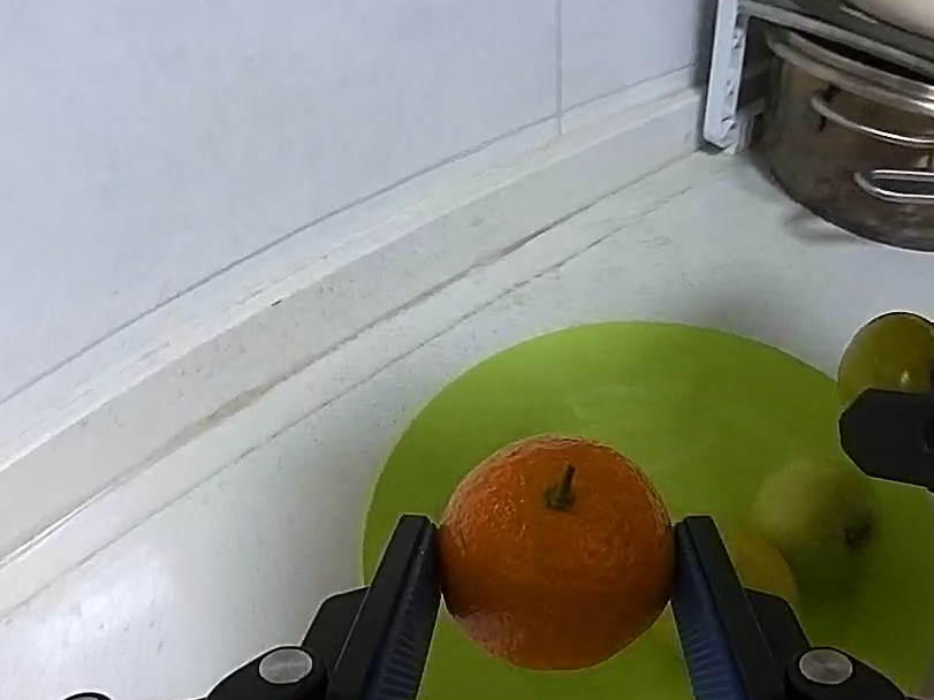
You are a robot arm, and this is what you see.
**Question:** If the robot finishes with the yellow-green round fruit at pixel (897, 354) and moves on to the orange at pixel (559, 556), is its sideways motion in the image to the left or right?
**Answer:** left

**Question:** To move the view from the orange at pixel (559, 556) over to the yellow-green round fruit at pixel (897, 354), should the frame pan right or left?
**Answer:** right

